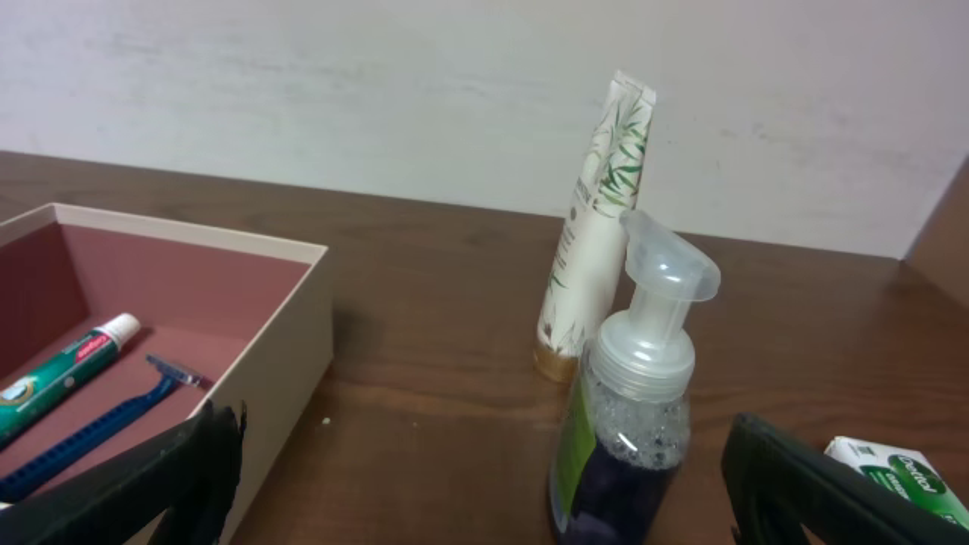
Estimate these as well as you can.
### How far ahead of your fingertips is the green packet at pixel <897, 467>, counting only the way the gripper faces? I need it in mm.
The green packet at pixel <897, 467> lies ahead of the gripper tips, along the gripper axis, by 140 mm.

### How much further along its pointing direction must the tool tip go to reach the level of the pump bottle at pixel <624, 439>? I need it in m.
Only counting the approach direction, the pump bottle at pixel <624, 439> is forward of the fingertip plane by 0.075 m.

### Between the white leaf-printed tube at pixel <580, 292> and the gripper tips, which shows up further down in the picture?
The gripper tips are further down in the picture.

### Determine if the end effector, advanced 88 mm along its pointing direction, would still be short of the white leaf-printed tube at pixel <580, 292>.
yes

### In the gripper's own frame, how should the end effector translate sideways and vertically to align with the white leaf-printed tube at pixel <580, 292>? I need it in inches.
The in-plane displacement from the gripper axis to the white leaf-printed tube at pixel <580, 292> amounts to 2.5 in right and 2.9 in down.

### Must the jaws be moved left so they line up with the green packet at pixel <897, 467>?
no

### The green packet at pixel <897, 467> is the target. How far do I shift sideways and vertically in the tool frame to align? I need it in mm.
Aligning the claw with the green packet at pixel <897, 467> in the gripper frame takes 242 mm right and 151 mm down.

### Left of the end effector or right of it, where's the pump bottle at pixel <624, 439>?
For alignment with the pump bottle at pixel <624, 439>, the direction of travel is right.

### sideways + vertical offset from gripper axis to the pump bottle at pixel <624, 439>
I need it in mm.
To line the gripper up with the pump bottle at pixel <624, 439> in its own frame, it should move 56 mm right and 68 mm down.

